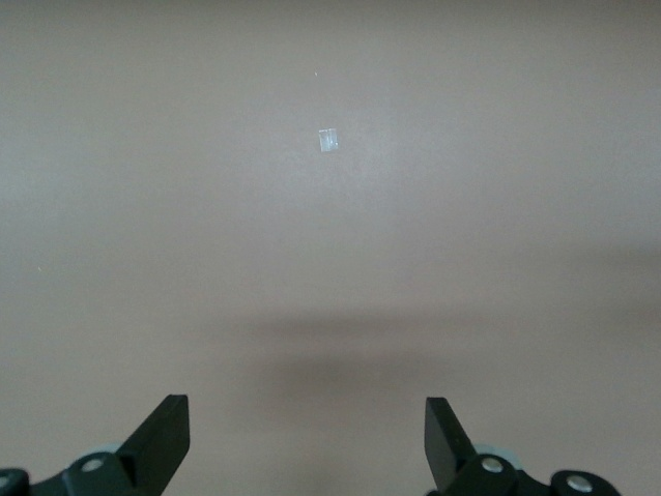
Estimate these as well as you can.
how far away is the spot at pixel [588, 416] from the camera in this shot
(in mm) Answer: I'd say 582 millimetres.
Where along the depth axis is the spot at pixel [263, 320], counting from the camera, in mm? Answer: About 593 millimetres from the camera.
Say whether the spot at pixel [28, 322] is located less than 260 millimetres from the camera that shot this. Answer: no
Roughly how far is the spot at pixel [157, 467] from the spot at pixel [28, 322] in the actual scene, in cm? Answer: My estimate is 63.8 centimetres.
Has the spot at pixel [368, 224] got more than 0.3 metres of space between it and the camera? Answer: yes
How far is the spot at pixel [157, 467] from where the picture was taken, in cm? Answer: It's roughly 12.6 centimetres from the lens.
